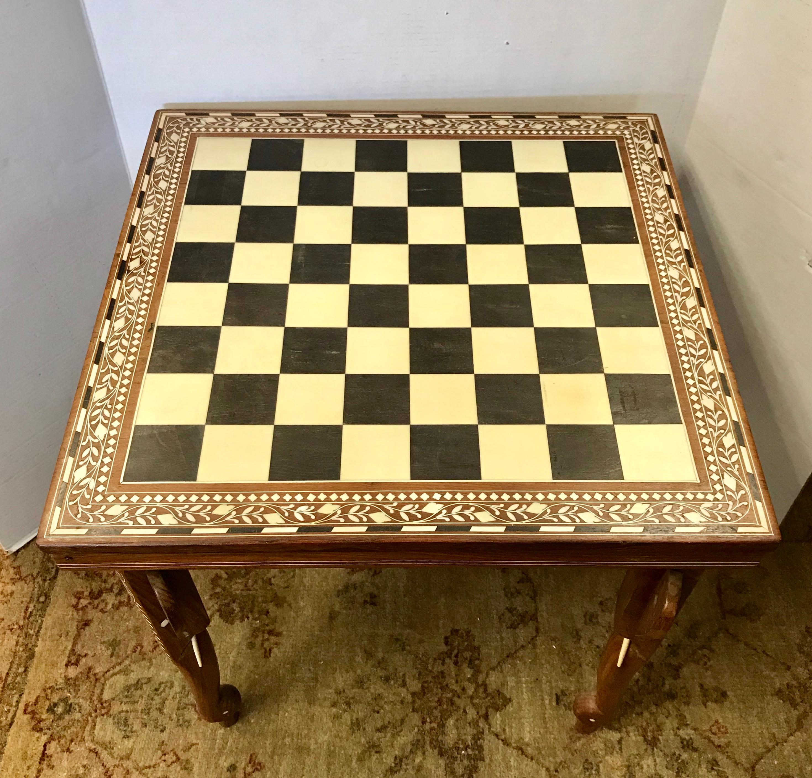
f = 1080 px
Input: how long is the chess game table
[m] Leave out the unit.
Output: 0.545
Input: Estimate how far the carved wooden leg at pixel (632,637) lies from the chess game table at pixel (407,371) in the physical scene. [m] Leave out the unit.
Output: 0.301
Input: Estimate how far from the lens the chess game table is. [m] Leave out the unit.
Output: 0.902
